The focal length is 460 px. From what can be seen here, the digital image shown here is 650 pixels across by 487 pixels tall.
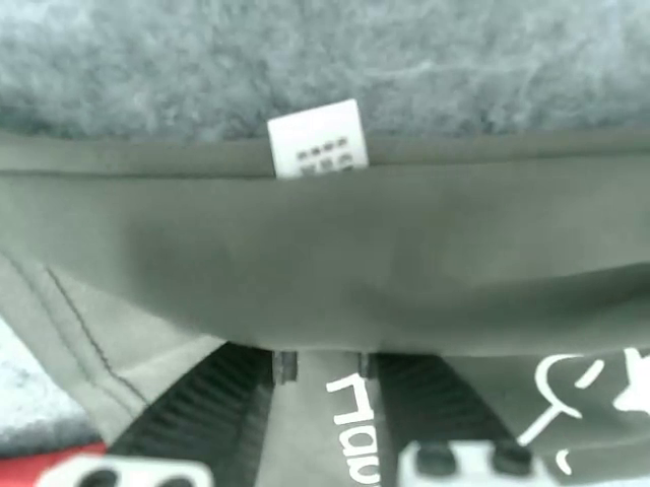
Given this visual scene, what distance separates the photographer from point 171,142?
9.6 centimetres

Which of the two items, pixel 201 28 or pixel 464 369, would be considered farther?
pixel 464 369

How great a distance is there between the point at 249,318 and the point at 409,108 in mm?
61

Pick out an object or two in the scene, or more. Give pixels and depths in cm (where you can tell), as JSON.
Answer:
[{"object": "shirt", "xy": [304, 255], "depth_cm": 10.3}, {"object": "white label", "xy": [316, 137]}]

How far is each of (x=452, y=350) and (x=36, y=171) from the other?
0.338 feet

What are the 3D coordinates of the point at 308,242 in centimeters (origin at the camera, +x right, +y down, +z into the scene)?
(-0.2, 0.1, 10.1)

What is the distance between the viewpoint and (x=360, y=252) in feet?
0.337

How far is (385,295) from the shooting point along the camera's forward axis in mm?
110

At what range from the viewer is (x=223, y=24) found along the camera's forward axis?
0.084m

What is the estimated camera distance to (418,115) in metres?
0.096

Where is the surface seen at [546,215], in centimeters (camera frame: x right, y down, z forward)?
(4.9, -0.5, 9.7)

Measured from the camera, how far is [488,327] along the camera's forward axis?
11.4 centimetres

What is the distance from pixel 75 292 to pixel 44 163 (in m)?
0.032

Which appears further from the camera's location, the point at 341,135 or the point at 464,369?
the point at 464,369

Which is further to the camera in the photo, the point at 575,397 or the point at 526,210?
the point at 575,397

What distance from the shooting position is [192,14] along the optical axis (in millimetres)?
83

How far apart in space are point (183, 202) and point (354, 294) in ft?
0.146

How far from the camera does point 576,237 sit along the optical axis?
100 mm
